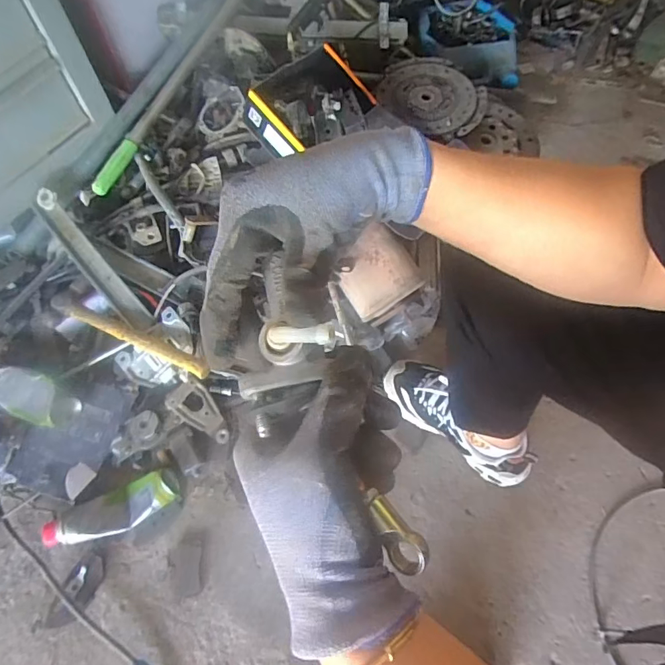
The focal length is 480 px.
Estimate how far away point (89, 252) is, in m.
0.859
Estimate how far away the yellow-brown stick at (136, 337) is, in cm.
83.1
